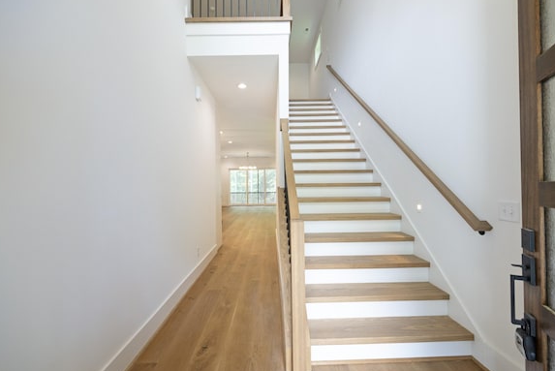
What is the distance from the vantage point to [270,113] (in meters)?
5.47

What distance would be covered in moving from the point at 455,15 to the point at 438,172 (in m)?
1.15

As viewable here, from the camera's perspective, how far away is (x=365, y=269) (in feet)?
7.16

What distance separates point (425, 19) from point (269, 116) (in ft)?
12.3

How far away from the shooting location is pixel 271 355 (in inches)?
71.8

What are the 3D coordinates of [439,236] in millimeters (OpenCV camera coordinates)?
(1283, 404, 2070)

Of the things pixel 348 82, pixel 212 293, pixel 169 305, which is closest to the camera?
pixel 169 305

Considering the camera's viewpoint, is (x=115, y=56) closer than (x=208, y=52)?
Yes

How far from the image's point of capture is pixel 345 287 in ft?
6.88

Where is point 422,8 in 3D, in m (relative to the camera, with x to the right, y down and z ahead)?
(1.30, -1.60, 2.29)

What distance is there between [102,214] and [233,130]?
5.72 metres

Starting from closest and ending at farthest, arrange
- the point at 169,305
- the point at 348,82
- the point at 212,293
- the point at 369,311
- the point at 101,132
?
the point at 101,132
the point at 369,311
the point at 169,305
the point at 212,293
the point at 348,82

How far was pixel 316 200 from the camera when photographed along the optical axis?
2.91 metres

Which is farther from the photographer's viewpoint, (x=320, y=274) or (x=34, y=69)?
(x=320, y=274)

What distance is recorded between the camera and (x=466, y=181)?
1776mm

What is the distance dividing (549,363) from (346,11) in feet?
18.5

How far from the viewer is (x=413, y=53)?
247 cm

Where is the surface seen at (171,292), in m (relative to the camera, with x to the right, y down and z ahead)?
(-1.02, 1.02, 2.46)

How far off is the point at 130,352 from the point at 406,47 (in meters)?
3.52

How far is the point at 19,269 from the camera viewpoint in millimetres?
958

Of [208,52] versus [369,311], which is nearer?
[369,311]

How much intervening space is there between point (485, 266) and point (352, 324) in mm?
941

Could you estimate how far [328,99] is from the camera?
5.98 meters
